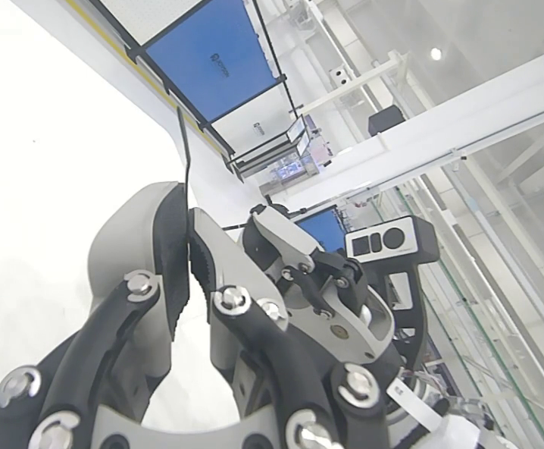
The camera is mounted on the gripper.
Relative to the camera, the surface at (x=469, y=180) sits at a depth of 5.32 m.
The distance of the surface at (x=95, y=39) from the surface at (x=467, y=272) is about 6.10 m.
The direct distance between the surface at (x=155, y=73) and the surface at (x=367, y=3) works out to 4.96 m.
The surface at (x=207, y=415) and the surface at (x=469, y=180) are 5.63 m apart.
The camera depth at the surface at (x=35, y=225) is 0.26 m.
The z-distance from the camera to the surface at (x=95, y=39) is 1.89 m.
The distance between the lens and the surface at (x=367, y=3) is 6.16 m.
